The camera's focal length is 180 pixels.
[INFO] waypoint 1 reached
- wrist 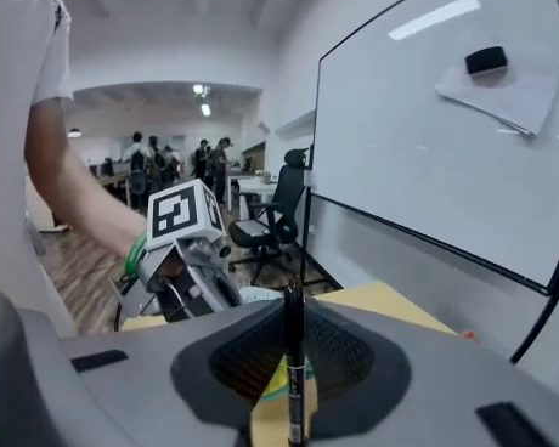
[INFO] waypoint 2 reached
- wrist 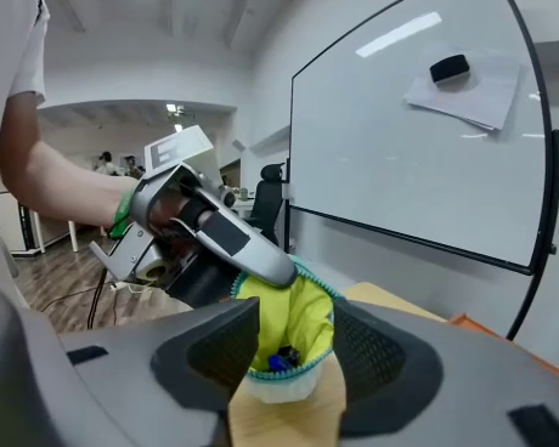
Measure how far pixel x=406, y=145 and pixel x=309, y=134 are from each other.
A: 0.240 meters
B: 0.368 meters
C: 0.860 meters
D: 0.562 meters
D

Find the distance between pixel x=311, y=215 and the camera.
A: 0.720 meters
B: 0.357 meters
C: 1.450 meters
C

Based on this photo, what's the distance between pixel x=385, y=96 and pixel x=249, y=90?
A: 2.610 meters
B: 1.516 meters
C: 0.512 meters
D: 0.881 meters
A

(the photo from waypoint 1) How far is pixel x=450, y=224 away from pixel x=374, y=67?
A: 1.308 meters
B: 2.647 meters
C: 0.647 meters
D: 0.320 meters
C

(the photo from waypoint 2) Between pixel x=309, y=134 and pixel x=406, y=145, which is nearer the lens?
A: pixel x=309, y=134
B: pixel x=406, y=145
B

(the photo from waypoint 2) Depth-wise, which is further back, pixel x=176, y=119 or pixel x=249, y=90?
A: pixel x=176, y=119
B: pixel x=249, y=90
A

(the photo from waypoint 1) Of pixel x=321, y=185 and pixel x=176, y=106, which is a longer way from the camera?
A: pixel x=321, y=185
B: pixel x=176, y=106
B

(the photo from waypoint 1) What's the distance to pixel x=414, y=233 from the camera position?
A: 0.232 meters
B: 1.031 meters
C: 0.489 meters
C

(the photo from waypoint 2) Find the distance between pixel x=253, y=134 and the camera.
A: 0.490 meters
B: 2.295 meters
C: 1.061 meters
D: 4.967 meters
B

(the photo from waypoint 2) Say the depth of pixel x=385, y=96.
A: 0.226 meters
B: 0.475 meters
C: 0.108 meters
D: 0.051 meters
B

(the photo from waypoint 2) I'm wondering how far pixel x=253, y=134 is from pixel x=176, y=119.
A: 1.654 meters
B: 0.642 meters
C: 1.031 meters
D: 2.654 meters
D

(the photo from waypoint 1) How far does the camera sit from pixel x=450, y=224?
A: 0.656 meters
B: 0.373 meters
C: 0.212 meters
B

